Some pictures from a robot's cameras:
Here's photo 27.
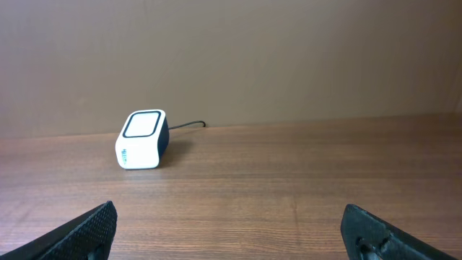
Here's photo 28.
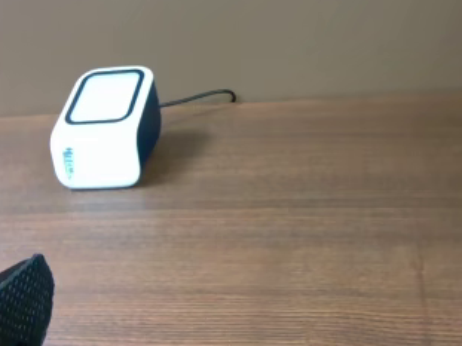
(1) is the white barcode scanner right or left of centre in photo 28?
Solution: left
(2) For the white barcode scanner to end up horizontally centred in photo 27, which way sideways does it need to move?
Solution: right
